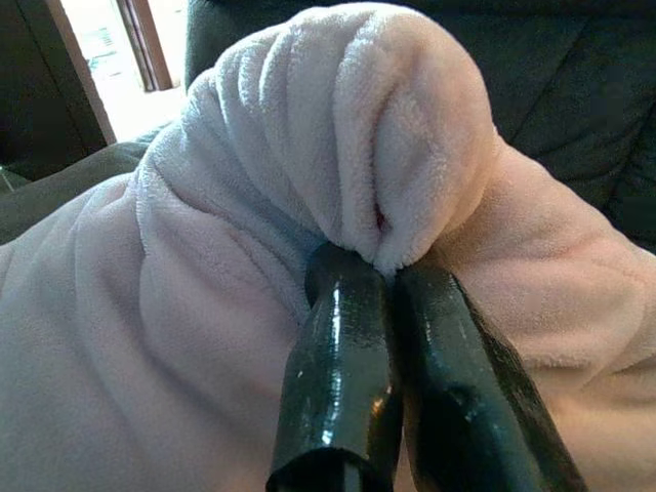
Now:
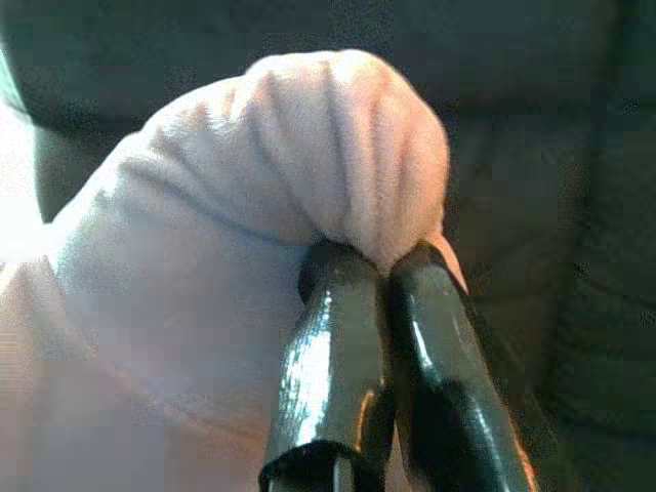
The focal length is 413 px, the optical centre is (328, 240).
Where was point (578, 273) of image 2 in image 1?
[636, 161]
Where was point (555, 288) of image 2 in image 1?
[611, 174]
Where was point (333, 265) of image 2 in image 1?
on the gripper
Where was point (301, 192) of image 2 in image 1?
moved
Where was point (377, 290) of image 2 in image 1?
on the gripper
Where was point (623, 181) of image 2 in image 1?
out of view
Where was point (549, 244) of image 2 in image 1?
[615, 132]
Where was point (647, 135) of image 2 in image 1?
out of view
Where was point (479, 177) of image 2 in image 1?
[564, 64]
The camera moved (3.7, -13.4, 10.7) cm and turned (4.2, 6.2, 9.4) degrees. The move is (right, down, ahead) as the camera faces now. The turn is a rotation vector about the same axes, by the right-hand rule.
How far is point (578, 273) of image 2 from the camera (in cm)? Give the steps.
Same point in image 1: (636, 161)
Lens distortion: small
Without the rotation = (636, 161) rotated by (-4.2, -6.2, -9.4) degrees = (555, 155)
Disparity in y = 155 − 273 = -118 px
Pixels from centre = 155 − 240 = -85 px
Depth = (focal length × move down − pixels from centre × move ahead) / disparity = (413 × (-13.4) − (-85) × 10.7) / (-118) = (-5534.2 − (-909.5)) / (-118) = -4624.7 / (-118) = 39.2 cm
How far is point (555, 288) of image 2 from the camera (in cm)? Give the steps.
Same point in image 1: (611, 174)
Lens distortion: small
Without the rotation = (611, 174) rotated by (-4.2, -6.2, -9.4) degrees = (536, 169)
Disparity in y = 169 − 288 = -119 px
Pixels from centre = 169 − 240 = -71 px
Depth = (focal length × move down − pixels from centre × move ahead) / disparity = (413 × (-13.4) − (-71) × 10.7) / (-119) = (-5534.2 − (-759.7)) / (-119) = -4774.5 / (-119) = 40.1 cm
